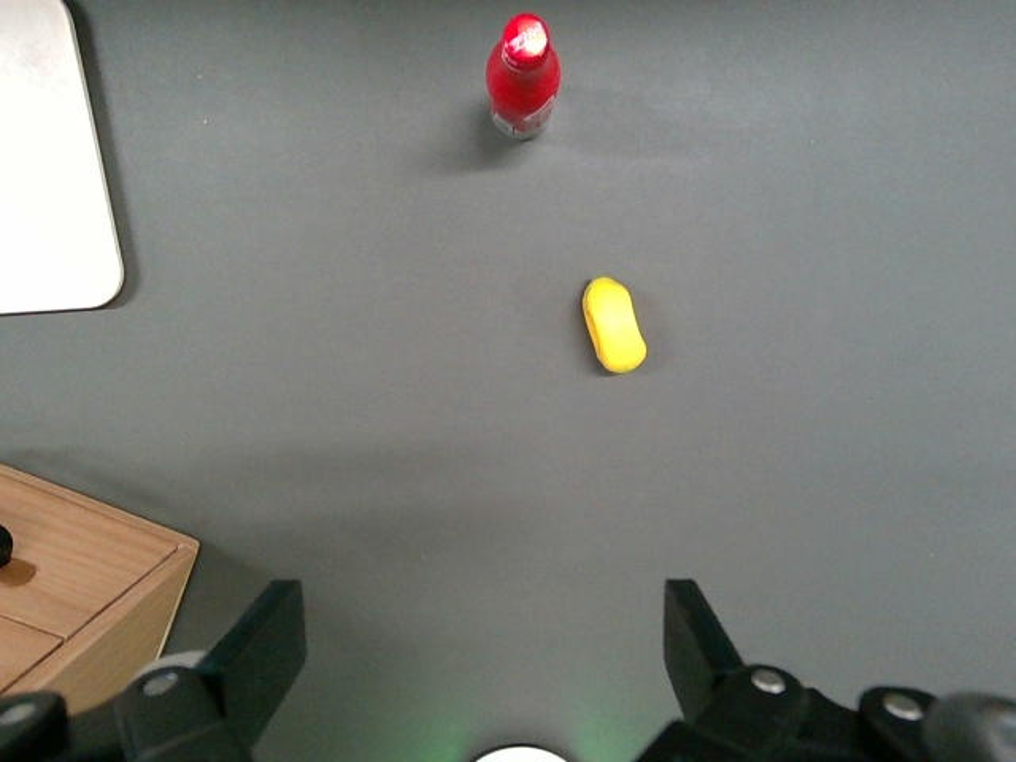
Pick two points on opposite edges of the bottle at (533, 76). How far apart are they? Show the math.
True span ≈ 4.8 cm
Endpoints: (486, 76), (559, 76)
Span in the image = 559 − 486 = 73 px
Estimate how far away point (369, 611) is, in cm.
61.4
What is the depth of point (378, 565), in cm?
60.4
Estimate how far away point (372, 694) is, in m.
0.633
